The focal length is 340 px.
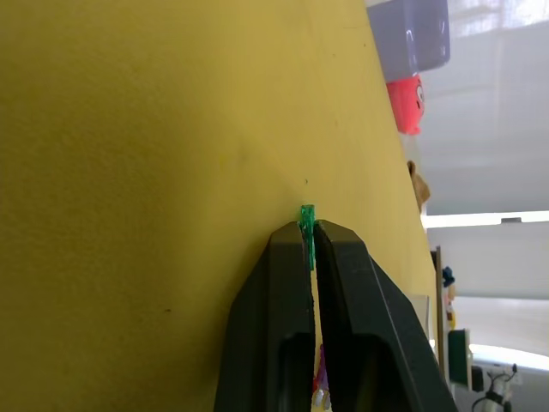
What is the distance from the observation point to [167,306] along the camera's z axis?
0.064 m

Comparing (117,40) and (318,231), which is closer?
(117,40)

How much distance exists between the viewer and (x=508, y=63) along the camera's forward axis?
0.781 metres

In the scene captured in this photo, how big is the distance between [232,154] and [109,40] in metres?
0.036

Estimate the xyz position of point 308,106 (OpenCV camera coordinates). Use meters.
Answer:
(0.014, -0.040, 0.135)

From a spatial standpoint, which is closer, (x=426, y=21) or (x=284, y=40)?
(x=284, y=40)

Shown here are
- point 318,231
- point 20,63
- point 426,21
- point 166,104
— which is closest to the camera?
point 20,63

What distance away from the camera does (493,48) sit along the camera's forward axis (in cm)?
76.4

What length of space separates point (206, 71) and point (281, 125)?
1.44 inches

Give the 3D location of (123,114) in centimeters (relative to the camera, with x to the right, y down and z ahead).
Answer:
(-2.6, -1.6, 5.9)

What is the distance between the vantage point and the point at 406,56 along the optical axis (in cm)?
32.1

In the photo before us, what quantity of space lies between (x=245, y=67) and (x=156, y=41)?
3.3 cm

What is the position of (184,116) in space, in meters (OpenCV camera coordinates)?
(-0.019, -0.019, 0.072)

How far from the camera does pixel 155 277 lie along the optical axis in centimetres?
6.2

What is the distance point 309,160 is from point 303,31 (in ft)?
0.182

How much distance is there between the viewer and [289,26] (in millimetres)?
126

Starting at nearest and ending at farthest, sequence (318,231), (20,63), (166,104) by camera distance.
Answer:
(20,63) → (166,104) → (318,231)

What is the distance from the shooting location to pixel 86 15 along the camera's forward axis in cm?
5.5

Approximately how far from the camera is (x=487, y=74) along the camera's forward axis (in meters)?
0.824

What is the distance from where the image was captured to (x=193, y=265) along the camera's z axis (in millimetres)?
70

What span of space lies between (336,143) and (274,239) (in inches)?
3.63

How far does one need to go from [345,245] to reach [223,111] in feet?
0.144

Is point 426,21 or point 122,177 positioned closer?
point 122,177
